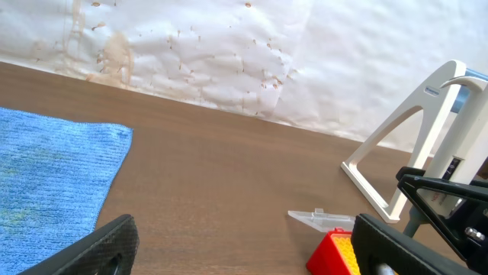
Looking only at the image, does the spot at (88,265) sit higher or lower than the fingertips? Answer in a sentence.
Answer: The spot at (88,265) is lower in the image.
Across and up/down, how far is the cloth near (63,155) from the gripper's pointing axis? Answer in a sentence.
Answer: The alignment correction needed for the cloth near (63,155) in the gripper's own frame is 25.1 centimeters to the left and 9.4 centimeters down.
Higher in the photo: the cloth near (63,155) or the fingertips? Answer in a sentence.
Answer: In the photo, the cloth near (63,155) appears higher than the fingertips.
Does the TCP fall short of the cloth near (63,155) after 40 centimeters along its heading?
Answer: Nope
